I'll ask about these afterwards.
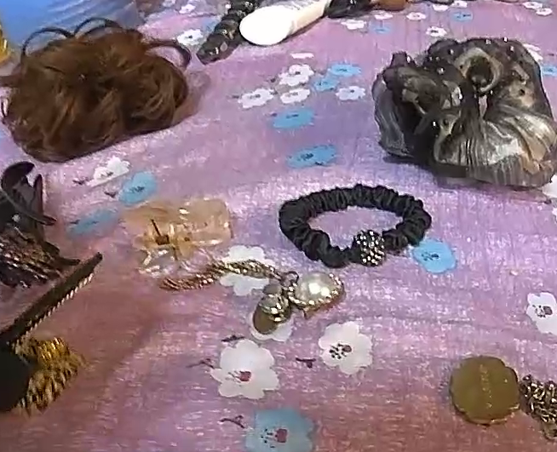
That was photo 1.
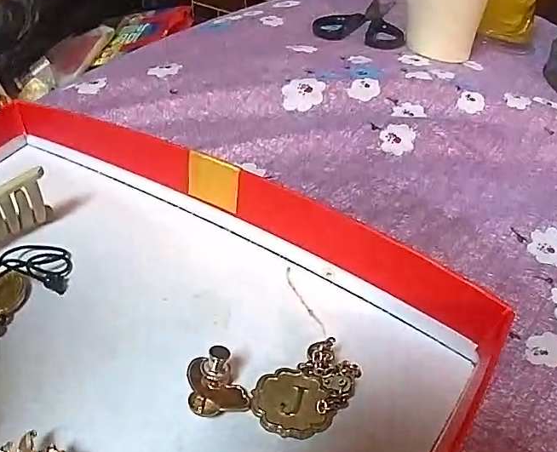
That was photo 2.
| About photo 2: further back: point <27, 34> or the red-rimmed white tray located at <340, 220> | Point <27, 34>. |
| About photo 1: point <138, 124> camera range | 31.3cm. |
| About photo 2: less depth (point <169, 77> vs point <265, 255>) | Point <265, 255>. |
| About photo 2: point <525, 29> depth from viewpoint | 42.8cm. |
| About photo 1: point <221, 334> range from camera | 18.2cm. |
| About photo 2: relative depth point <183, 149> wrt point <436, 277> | 4.6cm. |
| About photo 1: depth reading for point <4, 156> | 35.0cm. |
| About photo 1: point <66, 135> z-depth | 29.8cm. |
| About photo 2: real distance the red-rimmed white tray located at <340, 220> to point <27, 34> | 89.6cm. |
